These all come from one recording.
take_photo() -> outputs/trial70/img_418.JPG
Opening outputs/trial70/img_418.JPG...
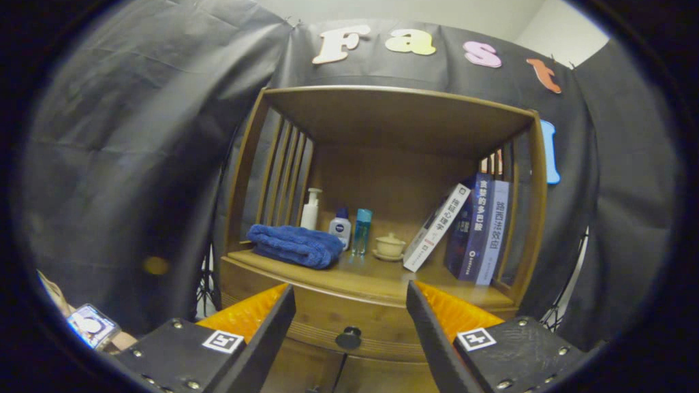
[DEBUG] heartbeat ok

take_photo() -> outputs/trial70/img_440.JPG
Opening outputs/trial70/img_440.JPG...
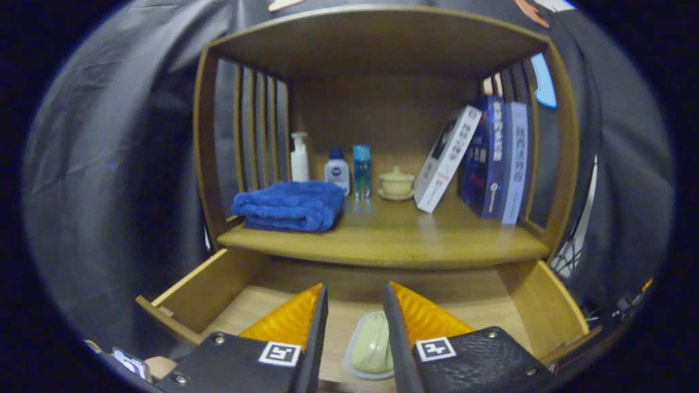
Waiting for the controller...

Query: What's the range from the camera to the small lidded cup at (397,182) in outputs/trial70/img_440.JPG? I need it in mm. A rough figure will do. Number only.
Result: 478
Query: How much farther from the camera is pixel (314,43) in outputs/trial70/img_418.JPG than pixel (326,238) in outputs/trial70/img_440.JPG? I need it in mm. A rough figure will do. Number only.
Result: 571
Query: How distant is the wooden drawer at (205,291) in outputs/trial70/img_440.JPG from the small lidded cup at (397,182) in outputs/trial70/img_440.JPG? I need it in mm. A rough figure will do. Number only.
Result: 442
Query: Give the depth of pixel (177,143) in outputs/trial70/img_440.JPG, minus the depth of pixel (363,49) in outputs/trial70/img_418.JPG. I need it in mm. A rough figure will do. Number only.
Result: -277
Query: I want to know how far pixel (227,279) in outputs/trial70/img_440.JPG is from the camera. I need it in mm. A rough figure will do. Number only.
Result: 316
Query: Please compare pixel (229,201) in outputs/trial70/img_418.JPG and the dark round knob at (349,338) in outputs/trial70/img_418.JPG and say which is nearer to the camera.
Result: dark round knob at (349,338) in outputs/trial70/img_418.JPG
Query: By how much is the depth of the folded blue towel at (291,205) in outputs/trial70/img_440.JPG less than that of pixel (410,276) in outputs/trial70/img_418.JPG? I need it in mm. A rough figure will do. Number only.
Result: 90
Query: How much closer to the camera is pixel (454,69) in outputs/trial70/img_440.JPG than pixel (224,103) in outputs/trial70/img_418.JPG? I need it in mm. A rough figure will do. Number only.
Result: 293
